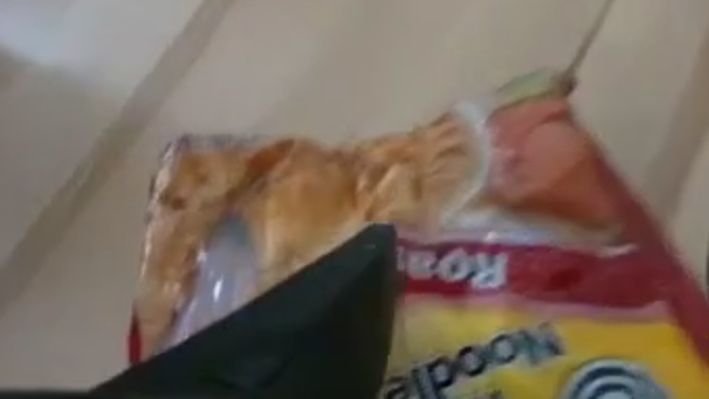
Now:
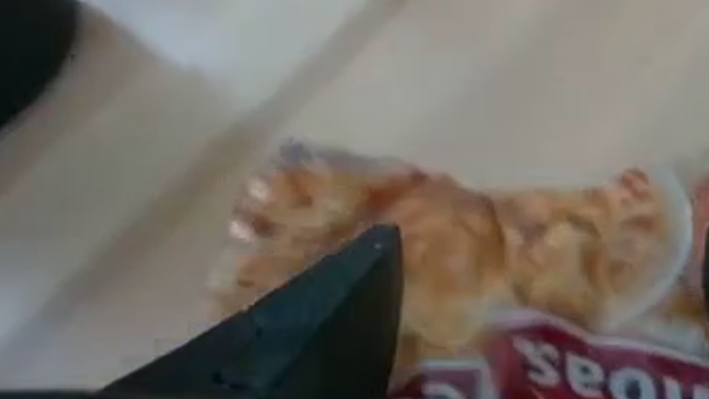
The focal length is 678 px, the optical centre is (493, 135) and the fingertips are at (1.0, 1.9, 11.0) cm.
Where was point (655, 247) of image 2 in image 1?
[466, 164]
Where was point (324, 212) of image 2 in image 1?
[219, 183]
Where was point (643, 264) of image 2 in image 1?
[457, 179]
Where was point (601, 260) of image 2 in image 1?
[425, 183]
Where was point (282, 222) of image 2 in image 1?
[190, 197]
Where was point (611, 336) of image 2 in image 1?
[438, 235]
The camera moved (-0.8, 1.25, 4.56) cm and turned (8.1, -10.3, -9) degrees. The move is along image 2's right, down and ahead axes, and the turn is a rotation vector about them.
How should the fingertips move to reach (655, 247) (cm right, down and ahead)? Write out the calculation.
Match in image 1: (466, 164)
Lens distortion: small
Corrected for the turn = (466, 164) rotated by (-8.1, 10.3, 9) degrees = (577, 267)
Disparity in x = 577 - 655 = -78 px
Pixels from centre = 577 - 493 = 84 px
Depth = (focal length * move right - pixels from centre * move ahead) / disparity = (678 * (-0.8) - 84 * 4.56) / (-78) = (-542.4 - 383.04) / (-78) = -925.44 / (-78) = 11.9 cm
Right of the camera = (x - centre x) * depth / focal length = (655 - 493) * 11.9 / 678 = 2.8 cm
Down from the camera = (y - centre y) * depth / focal length = (247 - 135) * 11.9 / 678 = 2.0 cm
From the fingertips = (right, down, depth) - fingertips = (2.8, 2.0, 11.9) - (1.0, 1.9, 11.0) = (1.8, 0.1, 0.9) cm
Between the fingers? maybe
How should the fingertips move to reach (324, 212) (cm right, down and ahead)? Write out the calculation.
Match in image 1: (219, 183)
Lens distortion: small
Corrected for the turn = (219, 183) rotated by (-8.1, 10.3, 9) degrees = (338, 243)
Disparity in y = 243 - 212 = 31 px
Pixels from centre = 243 - 135 = 108 px
Depth = (focal length * move down - pixels from centre * move ahead) / disparity = (678 * 1.25 - 108 * 4.56) / 31 = (847.5 - 492.48) / 31 = 355.02 / 31 = 11.5 cm
Right of the camera = (x - centre x) * depth / focal length = (324 - 493) * 11.5 / 678 = -2.9 cm
Down from the camera = (y - centre y) * depth / focal length = (212 - 135) * 11.5 / 678 = 1.3 cm
From the fingertips = (right, down, depth) - fingertips = (-2.9, 1.3, 11.5) - (1.0, 1.9, 11.0) = (-3.9, -0.6, 0.5) cm
Between the fingers? maybe
